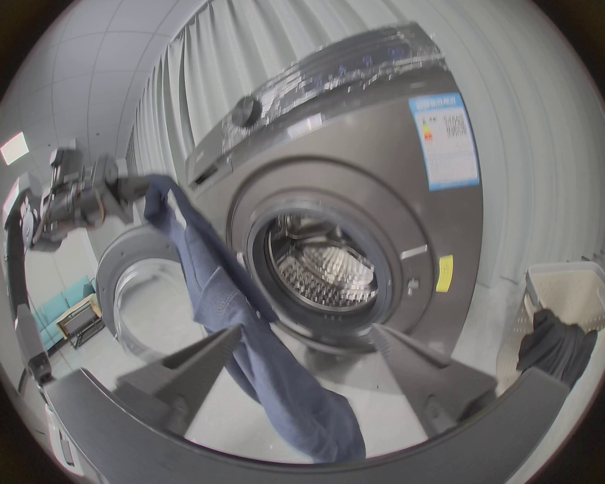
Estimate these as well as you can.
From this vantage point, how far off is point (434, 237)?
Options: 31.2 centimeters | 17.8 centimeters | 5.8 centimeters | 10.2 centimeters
17.8 centimeters
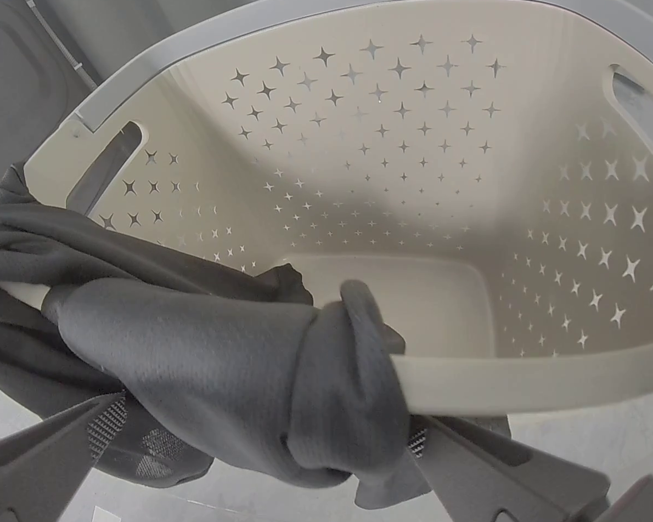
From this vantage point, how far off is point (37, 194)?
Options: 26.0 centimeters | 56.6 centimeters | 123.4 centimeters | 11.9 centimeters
11.9 centimeters
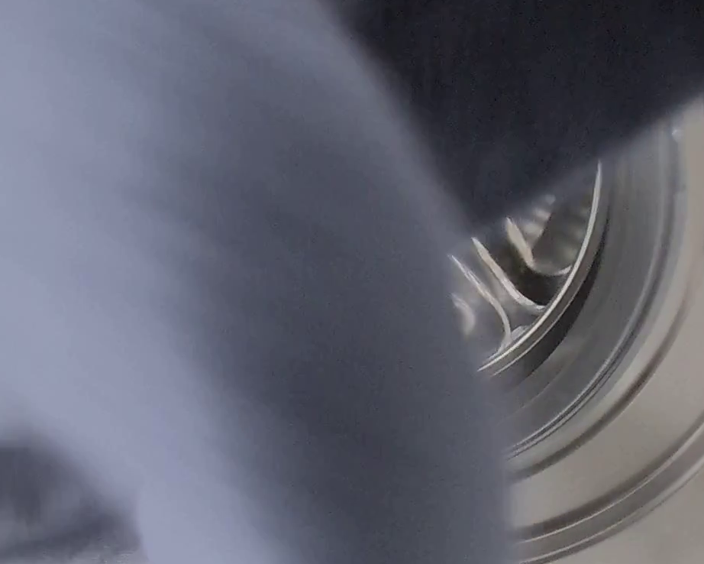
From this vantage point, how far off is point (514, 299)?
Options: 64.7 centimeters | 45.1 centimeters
45.1 centimeters
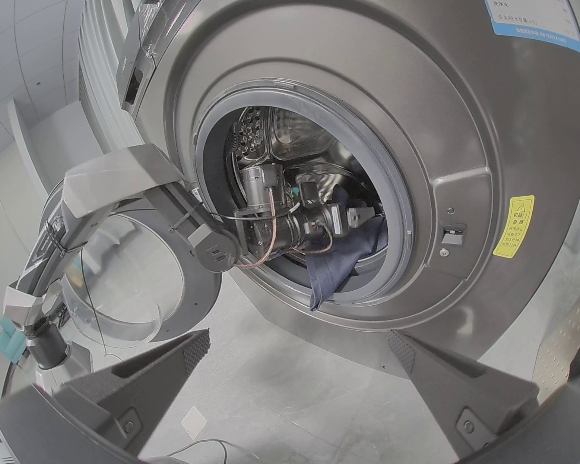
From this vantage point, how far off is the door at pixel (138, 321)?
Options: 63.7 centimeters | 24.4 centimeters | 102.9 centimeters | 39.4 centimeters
39.4 centimeters
